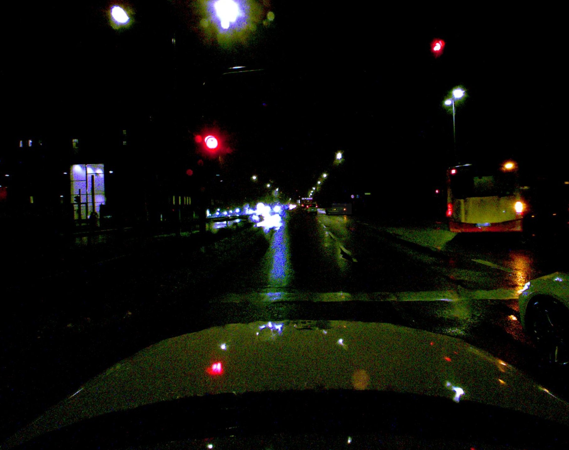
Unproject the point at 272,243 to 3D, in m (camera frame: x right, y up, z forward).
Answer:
(-0.45, -0.72, 12.72)

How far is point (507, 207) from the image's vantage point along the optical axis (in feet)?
35.2

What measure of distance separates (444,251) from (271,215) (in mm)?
41254

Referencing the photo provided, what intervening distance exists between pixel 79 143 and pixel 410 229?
45994 mm

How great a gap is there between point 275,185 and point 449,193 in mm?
31699

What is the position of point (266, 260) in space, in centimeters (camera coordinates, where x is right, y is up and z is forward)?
(-49, -99, 883)

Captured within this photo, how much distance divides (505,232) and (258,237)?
9.67 meters

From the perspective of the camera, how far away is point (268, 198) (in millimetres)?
42297

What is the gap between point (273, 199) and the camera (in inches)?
1668

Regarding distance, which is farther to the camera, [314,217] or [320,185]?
[320,185]

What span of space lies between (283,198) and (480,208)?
3208 cm

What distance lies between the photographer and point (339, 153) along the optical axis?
52.2m

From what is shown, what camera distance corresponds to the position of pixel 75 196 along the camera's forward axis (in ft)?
91.9

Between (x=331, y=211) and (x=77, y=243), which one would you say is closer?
(x=77, y=243)

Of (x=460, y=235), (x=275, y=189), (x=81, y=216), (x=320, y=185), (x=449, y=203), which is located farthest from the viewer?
(x=320, y=185)

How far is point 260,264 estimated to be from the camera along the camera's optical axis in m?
8.23

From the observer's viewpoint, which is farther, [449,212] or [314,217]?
[314,217]

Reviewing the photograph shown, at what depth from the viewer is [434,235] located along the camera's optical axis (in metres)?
13.7

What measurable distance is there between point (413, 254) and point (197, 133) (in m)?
7.40

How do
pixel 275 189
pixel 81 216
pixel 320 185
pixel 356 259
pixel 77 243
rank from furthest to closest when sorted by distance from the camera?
pixel 320 185 > pixel 275 189 > pixel 81 216 > pixel 77 243 > pixel 356 259

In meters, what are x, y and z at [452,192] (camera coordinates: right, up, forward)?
(6.73, 1.27, 11.75)

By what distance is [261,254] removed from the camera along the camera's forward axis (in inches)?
397

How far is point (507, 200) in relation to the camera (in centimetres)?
1071
